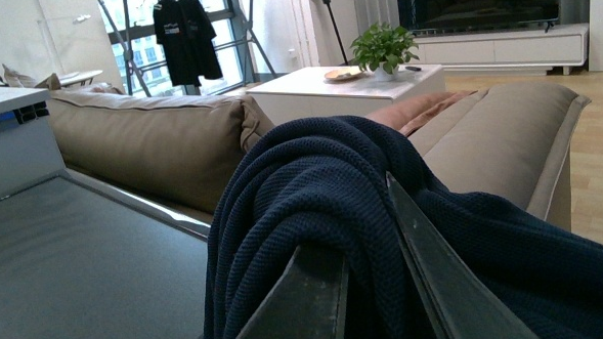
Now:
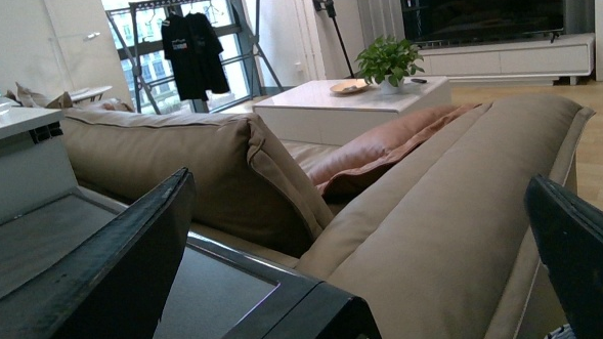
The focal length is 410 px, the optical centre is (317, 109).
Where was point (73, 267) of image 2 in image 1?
on the gripper
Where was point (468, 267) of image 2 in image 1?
hidden
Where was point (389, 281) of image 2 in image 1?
hidden
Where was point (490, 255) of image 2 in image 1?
hidden
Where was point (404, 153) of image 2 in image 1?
hidden
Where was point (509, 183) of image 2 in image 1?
[506, 169]
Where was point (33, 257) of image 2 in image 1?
[16, 240]
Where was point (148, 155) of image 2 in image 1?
[139, 137]
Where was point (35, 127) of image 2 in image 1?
[20, 106]
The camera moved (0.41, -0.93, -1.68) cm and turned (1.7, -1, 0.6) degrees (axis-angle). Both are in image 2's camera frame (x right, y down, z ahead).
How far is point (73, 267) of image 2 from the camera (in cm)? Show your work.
In image 1: it moves with the camera, so can't triangulate
Depth by eye: about 6.6 cm
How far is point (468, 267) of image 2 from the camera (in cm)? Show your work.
In image 1: hidden, so can't triangulate
Depth by eye: about 51.4 cm
